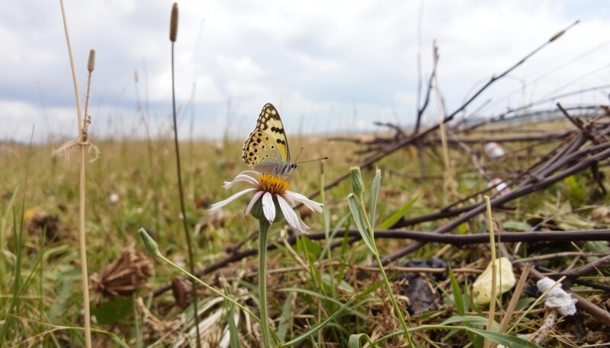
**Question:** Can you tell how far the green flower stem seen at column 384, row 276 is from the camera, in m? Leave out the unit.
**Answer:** 0.358

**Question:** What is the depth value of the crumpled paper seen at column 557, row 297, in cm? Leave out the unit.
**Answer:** 45.8

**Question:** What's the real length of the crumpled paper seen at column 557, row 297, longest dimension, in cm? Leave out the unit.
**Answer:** 4.6

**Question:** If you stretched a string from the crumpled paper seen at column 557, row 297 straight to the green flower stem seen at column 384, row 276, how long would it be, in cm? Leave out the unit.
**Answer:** 21.3

